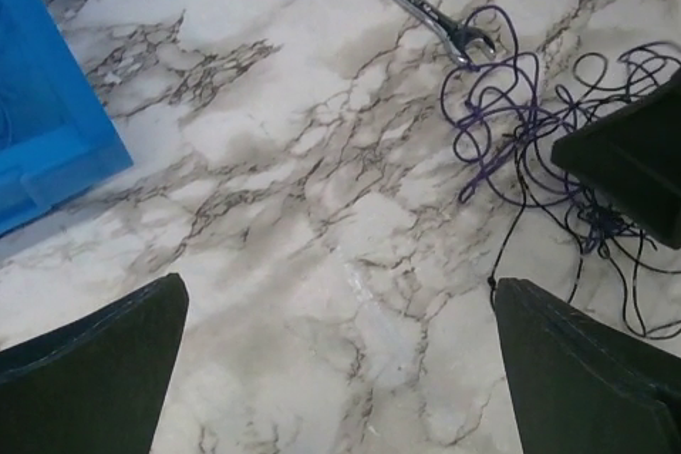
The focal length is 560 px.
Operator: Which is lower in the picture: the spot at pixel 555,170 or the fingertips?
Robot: In the picture, the fingertips appear lower than the spot at pixel 555,170.
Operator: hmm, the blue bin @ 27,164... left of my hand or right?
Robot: It's left for the blue bin @ 27,164.
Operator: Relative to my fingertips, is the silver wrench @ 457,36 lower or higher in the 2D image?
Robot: The silver wrench @ 457,36 is higher in the 2D image.
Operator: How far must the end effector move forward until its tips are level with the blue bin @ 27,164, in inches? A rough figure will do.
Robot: That'd be 3 inches.
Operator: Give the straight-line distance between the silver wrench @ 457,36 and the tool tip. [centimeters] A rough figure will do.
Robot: Approximately 24 centimeters.
